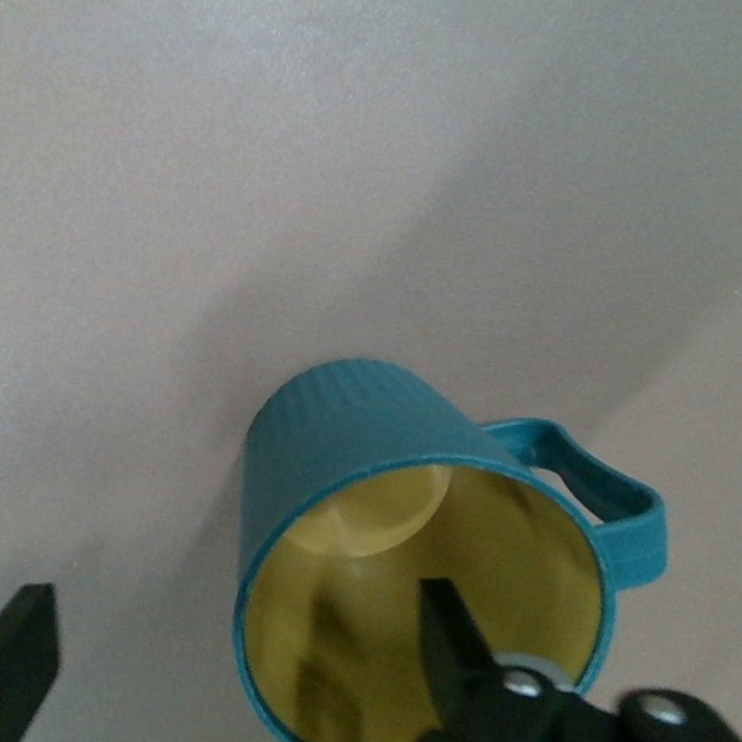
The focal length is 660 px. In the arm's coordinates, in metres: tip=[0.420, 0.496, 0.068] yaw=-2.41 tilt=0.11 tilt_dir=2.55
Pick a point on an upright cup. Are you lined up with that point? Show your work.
Upright cup: at (357, 427)
Where the gripper would land: (240, 592)
Gap right in the image ~ 0.029 m
Gap up in the image ~ 0.041 m
Image right, in the arm's axes = (cos(yaw), sin(yaw)) = (cos(-2.41), sin(-2.41)) = (-0.744, -0.668)
Image up, in the arm's axes = (-sin(yaw), cos(yaw)) = (0.668, -0.744)
Move = gap right * image right + gap up * image up = 0.029 * (-0.744, -0.668) + 0.041 * (0.668, -0.744) = (0.006, -0.050) m
New position = tip + move = (0.420, 0.496) + (0.006, -0.050) = (0.426, 0.446) m
Length of the move = sqrt(0.006**2 + (-0.050)**2) = 0.050 m
Lined up (within 0.02 m)? 0.050 >= 0.02, so no
